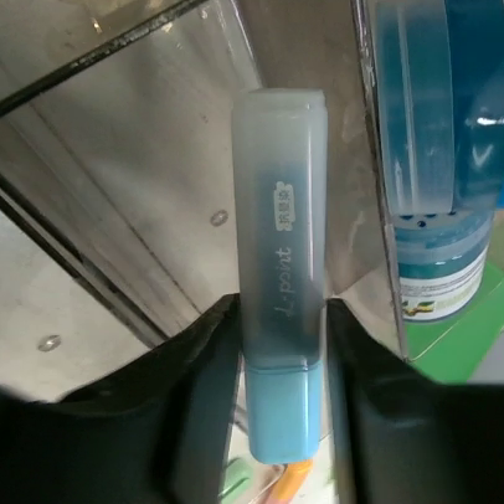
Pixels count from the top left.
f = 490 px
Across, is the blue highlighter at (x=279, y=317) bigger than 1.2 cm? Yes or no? yes
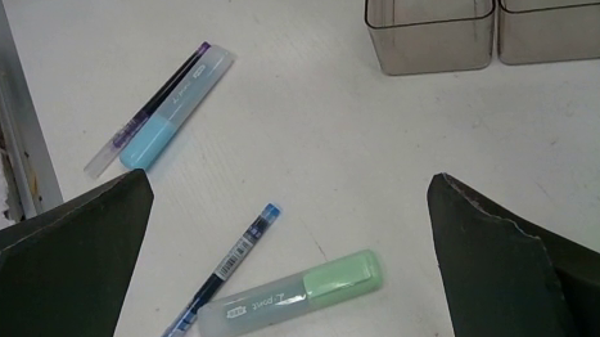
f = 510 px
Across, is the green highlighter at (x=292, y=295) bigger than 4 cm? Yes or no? no
